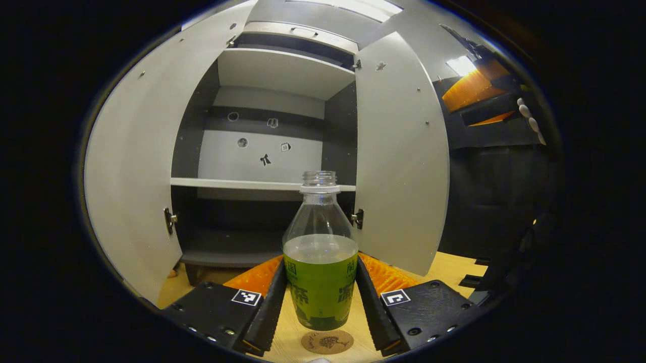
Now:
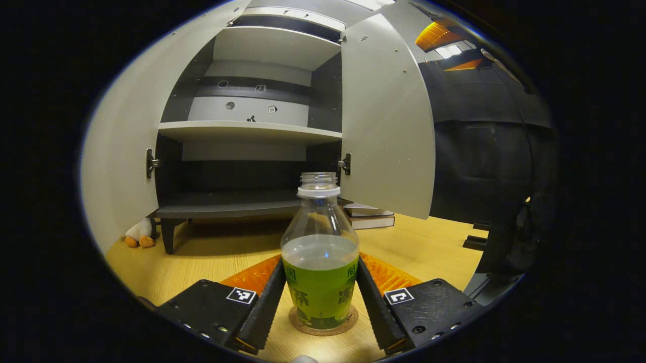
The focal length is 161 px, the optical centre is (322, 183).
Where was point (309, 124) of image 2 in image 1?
[322, 165]
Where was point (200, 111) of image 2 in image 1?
[212, 148]
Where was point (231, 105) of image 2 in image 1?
[243, 141]
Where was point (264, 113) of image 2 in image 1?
[277, 151]
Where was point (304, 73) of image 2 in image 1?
[316, 103]
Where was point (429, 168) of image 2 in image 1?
[436, 238]
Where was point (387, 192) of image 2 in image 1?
[395, 251]
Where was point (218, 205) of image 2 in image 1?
[237, 253]
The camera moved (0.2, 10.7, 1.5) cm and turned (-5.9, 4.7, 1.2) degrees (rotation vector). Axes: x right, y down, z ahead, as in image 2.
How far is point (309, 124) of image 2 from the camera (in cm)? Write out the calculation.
Same point in image 1: (322, 165)
Lens distortion: too large to triangulate
Depth ≈ 59.0 cm
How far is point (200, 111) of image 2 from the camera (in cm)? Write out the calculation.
Same point in image 1: (212, 148)
Lens distortion: too large to triangulate
Depth ≈ 38.6 cm
